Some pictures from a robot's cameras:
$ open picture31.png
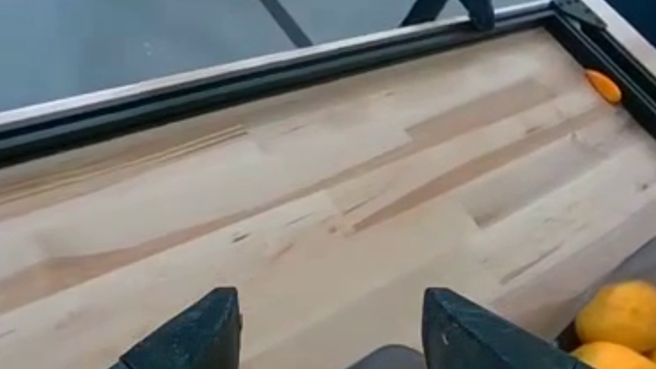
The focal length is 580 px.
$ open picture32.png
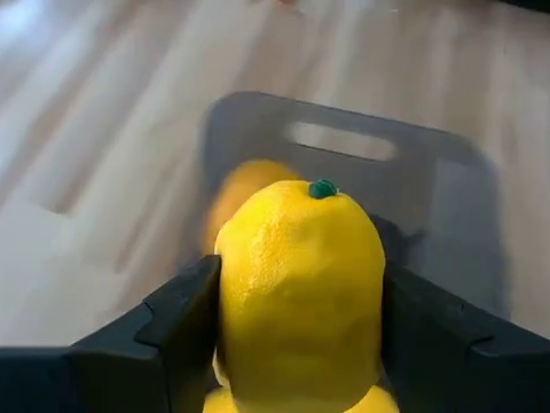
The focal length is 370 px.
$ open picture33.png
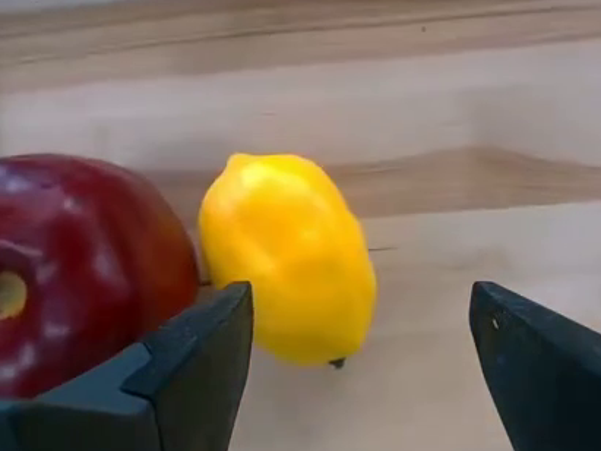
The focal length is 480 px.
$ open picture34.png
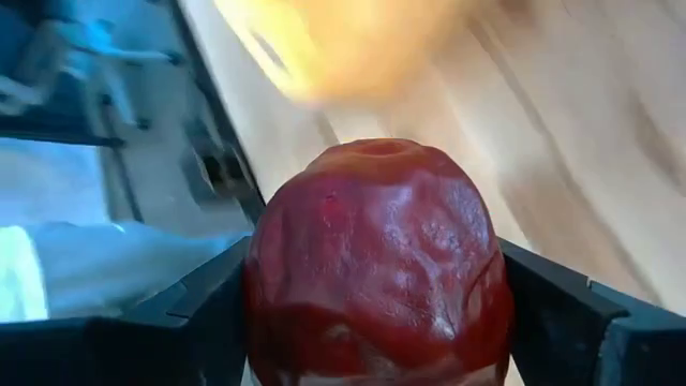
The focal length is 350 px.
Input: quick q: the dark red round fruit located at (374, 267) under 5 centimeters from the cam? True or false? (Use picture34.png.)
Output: false
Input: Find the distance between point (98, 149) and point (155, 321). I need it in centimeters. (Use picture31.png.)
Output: 13.4
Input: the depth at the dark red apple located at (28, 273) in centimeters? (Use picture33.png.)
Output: 10.4
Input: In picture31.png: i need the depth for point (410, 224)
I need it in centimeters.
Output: 46.6
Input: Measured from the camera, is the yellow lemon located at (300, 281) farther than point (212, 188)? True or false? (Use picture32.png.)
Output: false
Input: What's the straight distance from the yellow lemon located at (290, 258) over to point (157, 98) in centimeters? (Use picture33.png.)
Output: 8.8
